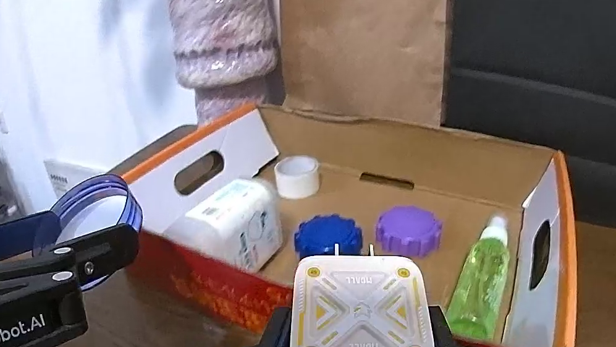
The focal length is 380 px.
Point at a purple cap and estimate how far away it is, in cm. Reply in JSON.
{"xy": [408, 231], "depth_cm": 29.2}
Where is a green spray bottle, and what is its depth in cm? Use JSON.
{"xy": [481, 285], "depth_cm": 23.5}
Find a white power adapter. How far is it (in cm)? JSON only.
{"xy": [361, 322], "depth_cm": 9.9}
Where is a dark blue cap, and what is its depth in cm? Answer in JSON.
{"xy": [328, 234], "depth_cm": 28.9}
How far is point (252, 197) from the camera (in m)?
0.25
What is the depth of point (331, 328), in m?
0.10
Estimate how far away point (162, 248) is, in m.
0.21
